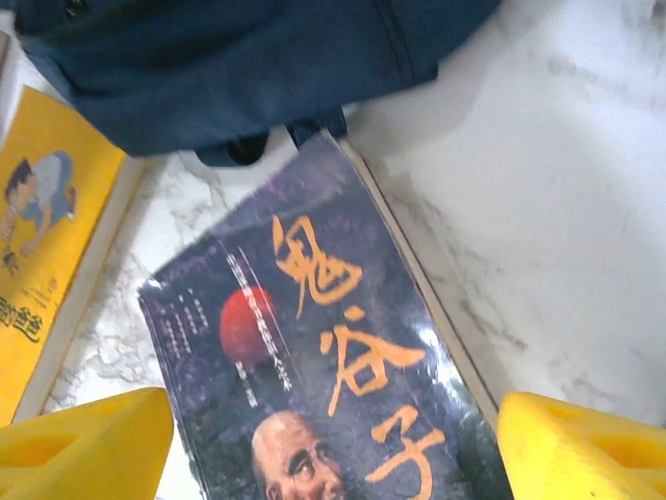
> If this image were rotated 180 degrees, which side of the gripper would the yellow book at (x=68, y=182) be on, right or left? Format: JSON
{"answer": "right"}
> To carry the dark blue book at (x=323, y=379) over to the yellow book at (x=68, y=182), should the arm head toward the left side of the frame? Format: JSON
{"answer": "yes"}
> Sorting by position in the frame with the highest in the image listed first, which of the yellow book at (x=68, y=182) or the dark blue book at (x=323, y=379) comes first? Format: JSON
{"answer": "the yellow book"}
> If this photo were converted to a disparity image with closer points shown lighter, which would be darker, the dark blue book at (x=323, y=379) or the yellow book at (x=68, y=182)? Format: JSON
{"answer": "the yellow book"}
